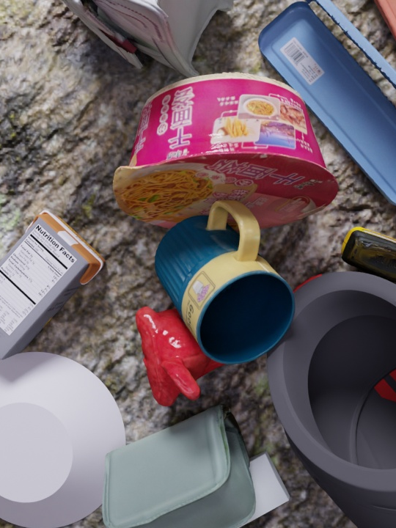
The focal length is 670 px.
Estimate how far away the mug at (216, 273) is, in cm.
53.9
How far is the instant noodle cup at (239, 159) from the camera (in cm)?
55.1
